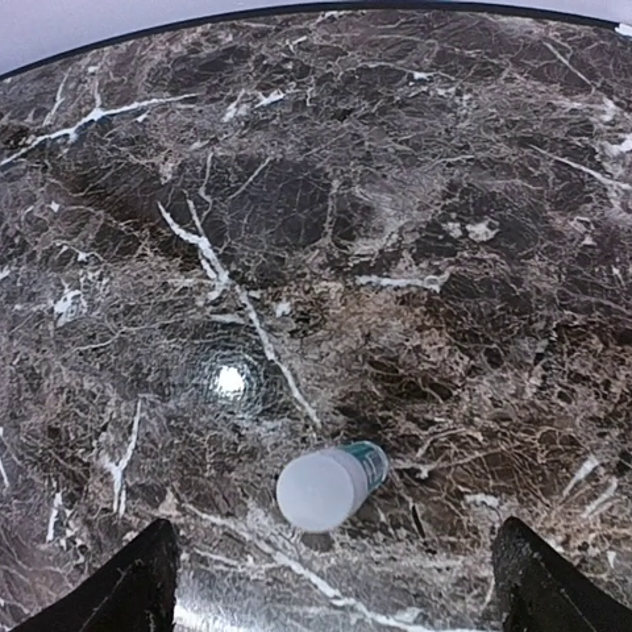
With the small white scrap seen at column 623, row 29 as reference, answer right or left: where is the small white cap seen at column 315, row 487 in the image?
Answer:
left
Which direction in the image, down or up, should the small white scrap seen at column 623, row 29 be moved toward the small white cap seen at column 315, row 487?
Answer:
down
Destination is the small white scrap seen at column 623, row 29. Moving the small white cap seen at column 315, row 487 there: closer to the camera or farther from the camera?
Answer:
farther
